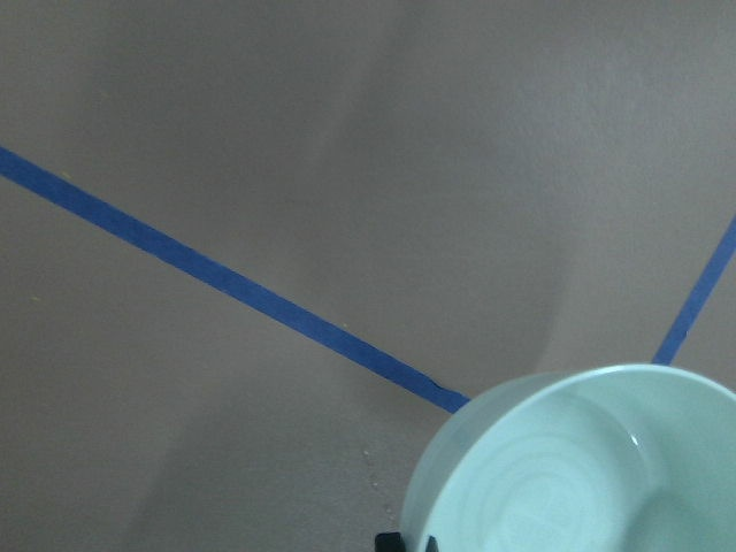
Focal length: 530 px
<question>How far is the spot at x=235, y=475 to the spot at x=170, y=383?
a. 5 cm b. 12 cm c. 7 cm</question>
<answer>a.</answer>
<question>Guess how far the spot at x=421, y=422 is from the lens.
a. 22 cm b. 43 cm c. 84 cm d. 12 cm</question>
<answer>a.</answer>
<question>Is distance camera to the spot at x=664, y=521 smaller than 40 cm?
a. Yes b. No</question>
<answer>a.</answer>
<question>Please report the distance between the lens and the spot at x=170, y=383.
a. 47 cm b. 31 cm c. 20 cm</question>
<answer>c.</answer>
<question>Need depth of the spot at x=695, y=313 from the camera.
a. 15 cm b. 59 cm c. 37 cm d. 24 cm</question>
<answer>d.</answer>
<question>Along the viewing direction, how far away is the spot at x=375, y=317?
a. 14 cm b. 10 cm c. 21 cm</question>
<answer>c.</answer>
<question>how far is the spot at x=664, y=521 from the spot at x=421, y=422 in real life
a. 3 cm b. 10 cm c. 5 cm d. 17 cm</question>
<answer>b.</answer>
